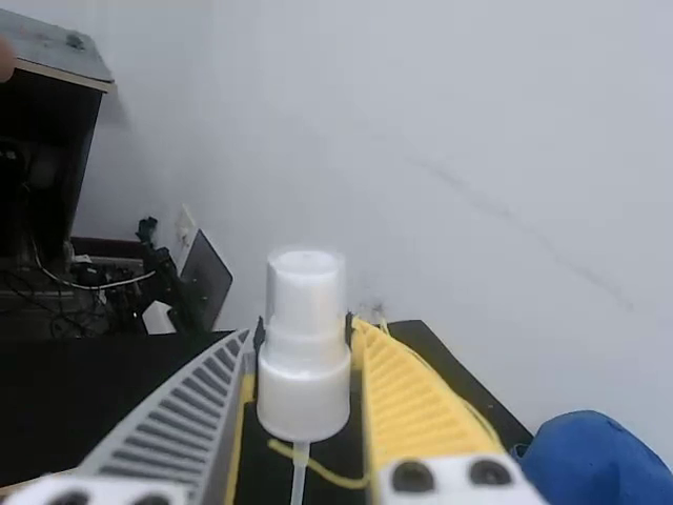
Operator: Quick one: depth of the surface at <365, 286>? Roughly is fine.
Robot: It's about 3 ft away.
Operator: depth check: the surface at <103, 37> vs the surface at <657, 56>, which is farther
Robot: Looks like the surface at <103, 37>.
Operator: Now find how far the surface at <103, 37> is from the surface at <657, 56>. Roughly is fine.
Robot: Looks like 5 ft.
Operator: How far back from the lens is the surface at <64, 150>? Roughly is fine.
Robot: 5 ft or so.
